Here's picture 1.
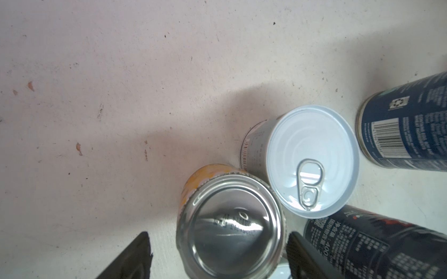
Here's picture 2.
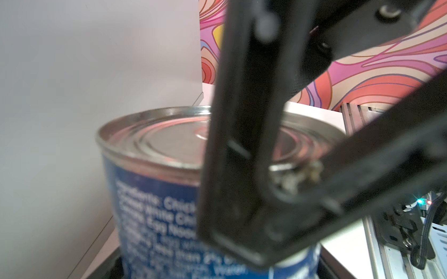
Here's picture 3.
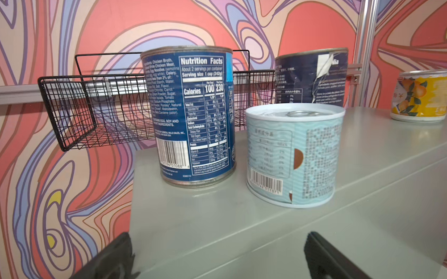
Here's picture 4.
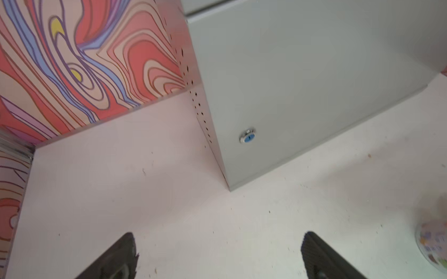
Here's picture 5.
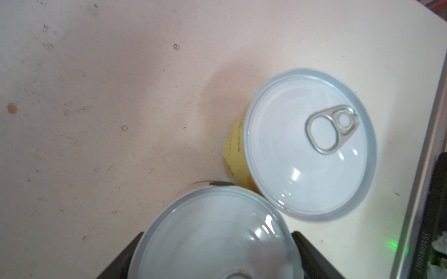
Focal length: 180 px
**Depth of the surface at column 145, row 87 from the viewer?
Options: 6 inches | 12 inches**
6 inches

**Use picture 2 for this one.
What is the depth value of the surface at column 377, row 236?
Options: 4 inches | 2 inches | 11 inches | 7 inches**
11 inches

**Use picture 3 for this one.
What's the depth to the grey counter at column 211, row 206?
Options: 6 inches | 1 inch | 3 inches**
6 inches

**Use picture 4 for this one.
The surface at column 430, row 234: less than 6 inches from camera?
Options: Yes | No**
No

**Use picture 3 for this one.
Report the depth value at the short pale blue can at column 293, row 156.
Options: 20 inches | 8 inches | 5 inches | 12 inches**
5 inches

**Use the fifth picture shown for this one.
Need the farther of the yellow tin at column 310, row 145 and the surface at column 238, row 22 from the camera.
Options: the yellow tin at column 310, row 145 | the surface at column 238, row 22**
the surface at column 238, row 22

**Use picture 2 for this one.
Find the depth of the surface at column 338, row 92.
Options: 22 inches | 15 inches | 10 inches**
22 inches

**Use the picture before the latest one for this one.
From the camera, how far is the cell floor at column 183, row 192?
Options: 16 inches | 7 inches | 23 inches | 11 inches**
16 inches

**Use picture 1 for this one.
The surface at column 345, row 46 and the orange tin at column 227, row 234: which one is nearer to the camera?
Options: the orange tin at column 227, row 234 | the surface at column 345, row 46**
the orange tin at column 227, row 234

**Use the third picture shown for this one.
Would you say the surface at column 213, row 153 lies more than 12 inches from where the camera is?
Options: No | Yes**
No

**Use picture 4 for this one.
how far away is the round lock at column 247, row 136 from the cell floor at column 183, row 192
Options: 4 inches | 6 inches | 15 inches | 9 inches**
9 inches

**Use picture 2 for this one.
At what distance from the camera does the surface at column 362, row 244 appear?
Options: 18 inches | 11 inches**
11 inches

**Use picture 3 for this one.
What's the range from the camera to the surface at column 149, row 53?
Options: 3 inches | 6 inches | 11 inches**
6 inches

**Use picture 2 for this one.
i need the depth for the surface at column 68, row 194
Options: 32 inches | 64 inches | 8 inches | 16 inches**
8 inches

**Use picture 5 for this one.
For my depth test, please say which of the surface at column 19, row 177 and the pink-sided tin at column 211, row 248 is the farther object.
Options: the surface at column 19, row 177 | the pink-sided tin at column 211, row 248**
the surface at column 19, row 177

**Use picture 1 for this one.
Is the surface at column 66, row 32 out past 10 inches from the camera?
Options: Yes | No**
No

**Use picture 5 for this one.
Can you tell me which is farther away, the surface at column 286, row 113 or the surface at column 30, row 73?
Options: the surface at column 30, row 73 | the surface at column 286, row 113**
the surface at column 30, row 73

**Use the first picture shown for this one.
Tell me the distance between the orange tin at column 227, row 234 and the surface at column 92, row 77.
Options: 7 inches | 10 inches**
7 inches

